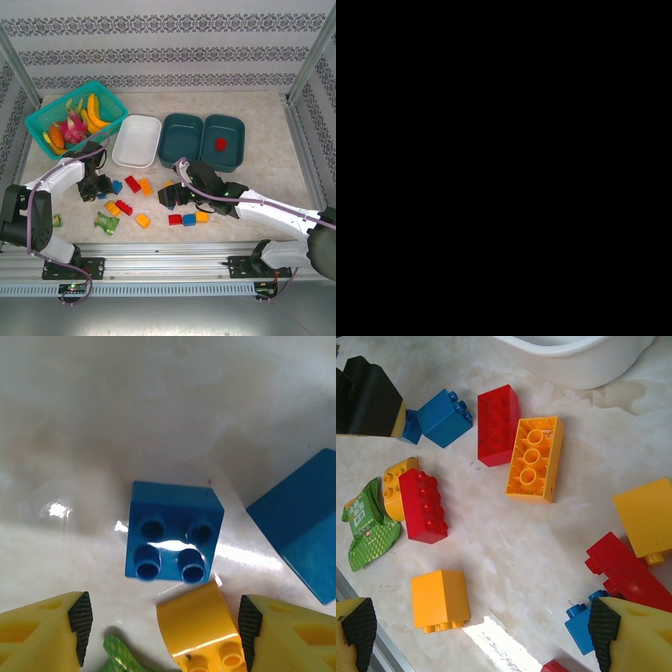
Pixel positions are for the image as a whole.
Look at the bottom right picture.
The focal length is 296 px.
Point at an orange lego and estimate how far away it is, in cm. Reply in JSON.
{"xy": [440, 599], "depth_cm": 21.7}
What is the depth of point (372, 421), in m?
0.234
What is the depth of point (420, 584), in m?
0.230
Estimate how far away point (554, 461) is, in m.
0.221
